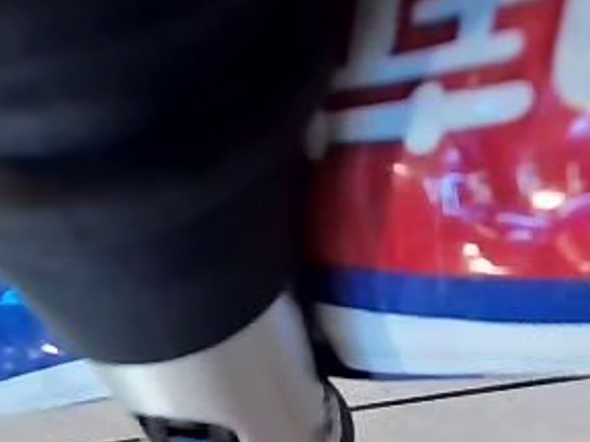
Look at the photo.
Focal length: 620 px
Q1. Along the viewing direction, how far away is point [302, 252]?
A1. Around 0.080 metres

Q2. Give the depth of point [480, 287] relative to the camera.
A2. Around 0.068 metres

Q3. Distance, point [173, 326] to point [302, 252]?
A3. Around 0.018 metres

